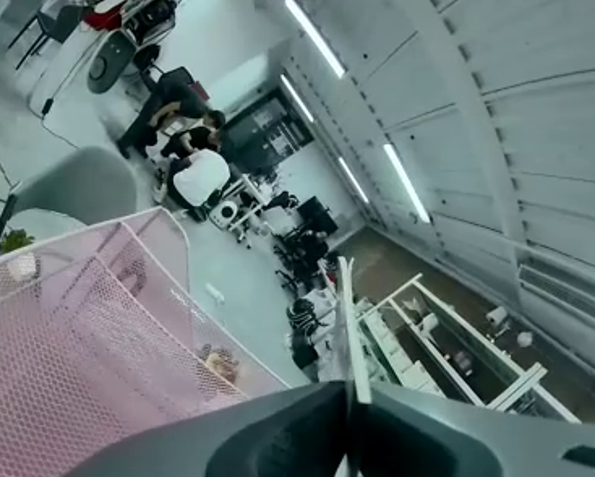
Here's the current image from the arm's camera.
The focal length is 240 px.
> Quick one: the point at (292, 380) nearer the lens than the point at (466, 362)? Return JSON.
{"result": false}
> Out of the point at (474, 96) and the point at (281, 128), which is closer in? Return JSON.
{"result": "point at (474, 96)"}
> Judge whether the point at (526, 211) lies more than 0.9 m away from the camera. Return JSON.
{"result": true}
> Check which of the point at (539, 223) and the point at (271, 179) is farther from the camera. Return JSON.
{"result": "point at (271, 179)"}
